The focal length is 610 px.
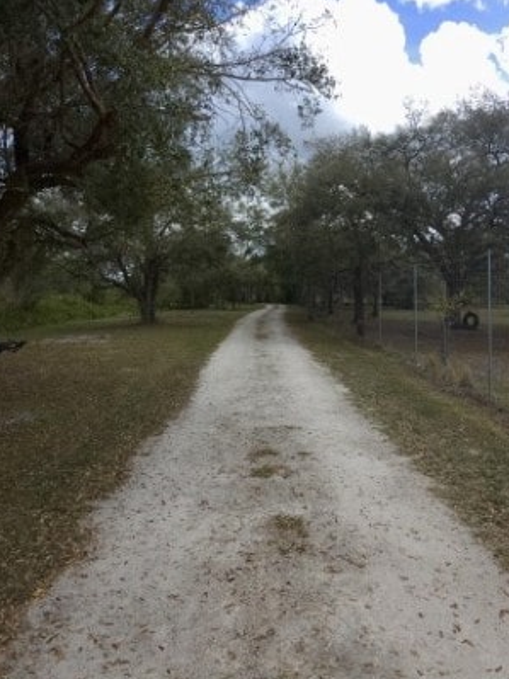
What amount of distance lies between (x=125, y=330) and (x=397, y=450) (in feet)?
70.5

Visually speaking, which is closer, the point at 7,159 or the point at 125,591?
the point at 125,591

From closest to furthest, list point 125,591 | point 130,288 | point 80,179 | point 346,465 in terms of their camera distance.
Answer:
point 125,591
point 346,465
point 80,179
point 130,288

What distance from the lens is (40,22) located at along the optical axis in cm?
531

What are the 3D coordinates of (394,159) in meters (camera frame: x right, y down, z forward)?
(5.68, -7.35, 23.98)

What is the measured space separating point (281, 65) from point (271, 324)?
24.2m

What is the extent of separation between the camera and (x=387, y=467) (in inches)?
261

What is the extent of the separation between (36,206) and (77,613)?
899 cm

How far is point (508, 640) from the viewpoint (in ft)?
11.4

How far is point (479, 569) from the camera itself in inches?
170

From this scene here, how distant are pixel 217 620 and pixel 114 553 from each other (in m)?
1.28

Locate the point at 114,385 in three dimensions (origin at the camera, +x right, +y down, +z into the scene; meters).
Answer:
(-2.68, 0.83, 12.33)

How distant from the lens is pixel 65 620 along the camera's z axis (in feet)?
12.9

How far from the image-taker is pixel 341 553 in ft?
15.0

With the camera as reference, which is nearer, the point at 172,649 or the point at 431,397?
the point at 172,649

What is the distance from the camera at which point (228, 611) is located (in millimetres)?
3904

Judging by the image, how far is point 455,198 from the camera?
78.5 ft

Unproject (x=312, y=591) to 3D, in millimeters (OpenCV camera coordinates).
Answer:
(378, 1566, 4070)

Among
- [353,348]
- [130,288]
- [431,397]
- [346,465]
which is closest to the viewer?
[346,465]

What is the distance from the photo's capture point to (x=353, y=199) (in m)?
22.9

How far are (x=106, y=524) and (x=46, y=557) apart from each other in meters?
0.67

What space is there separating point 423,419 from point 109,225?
19.5ft

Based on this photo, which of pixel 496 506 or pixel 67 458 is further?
pixel 67 458
